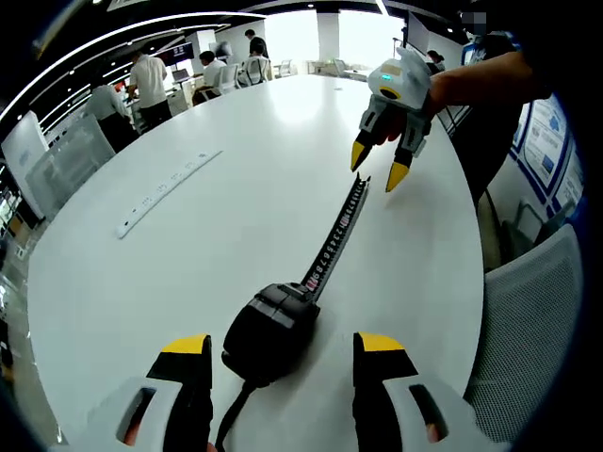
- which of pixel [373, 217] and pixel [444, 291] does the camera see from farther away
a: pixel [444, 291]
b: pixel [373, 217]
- b: pixel [373, 217]
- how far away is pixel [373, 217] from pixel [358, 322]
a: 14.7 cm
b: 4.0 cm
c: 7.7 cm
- a: 14.7 cm
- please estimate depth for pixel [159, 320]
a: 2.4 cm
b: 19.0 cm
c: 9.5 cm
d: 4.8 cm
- b: 19.0 cm
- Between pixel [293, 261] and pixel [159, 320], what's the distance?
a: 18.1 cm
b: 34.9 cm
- a: 18.1 cm
